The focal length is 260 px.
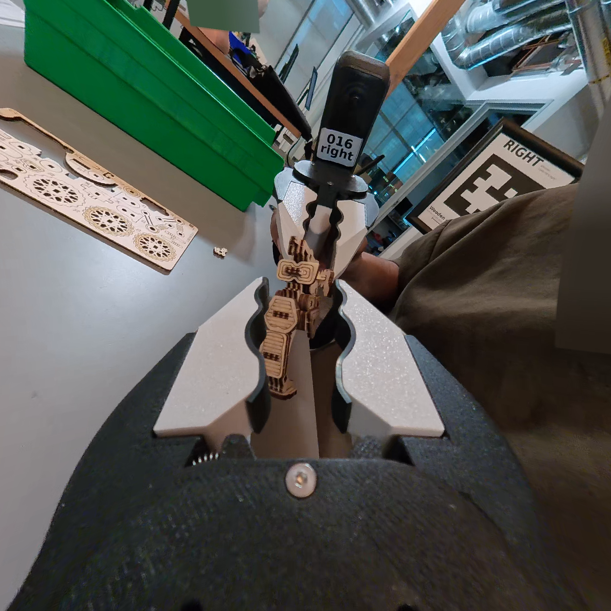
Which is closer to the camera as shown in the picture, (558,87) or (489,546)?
(489,546)

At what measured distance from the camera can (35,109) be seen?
0.237 metres

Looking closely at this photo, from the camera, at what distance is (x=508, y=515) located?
4.9 cm

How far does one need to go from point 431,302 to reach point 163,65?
393 mm

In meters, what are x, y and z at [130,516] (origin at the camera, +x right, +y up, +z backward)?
(-0.031, -0.037, -0.045)

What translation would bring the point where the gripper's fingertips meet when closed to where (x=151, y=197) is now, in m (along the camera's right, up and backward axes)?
(-0.164, 0.101, -0.120)

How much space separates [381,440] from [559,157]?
84.6 cm

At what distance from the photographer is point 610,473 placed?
0.139 metres

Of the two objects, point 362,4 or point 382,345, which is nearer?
point 382,345

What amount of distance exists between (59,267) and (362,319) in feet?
0.621

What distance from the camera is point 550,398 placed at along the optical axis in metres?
0.174

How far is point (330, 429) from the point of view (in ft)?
0.807

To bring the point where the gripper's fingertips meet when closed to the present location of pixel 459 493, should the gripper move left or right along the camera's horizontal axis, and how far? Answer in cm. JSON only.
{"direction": "right", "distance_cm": 3.1}

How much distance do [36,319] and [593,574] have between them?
0.311m

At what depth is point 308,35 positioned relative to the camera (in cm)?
485.5

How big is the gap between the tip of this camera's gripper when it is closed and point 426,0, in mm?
4498

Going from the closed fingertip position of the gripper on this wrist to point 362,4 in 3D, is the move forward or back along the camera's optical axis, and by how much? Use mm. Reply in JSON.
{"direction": "forward", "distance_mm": 3891}

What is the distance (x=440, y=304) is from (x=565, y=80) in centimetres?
354.0

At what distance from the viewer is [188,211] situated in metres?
0.303

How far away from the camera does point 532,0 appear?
6.203ft

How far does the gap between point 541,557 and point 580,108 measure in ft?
11.760

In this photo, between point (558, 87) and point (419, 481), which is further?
point (558, 87)

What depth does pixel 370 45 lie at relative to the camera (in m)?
4.265

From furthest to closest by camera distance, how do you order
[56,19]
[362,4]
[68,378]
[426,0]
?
[362,4], [426,0], [56,19], [68,378]

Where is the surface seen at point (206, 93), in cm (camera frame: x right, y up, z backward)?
(-11.4, 24.4, -29.5)

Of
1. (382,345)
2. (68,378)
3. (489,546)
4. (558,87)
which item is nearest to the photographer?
(489,546)

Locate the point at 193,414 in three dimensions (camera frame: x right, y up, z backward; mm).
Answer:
(-29, -28, -66)
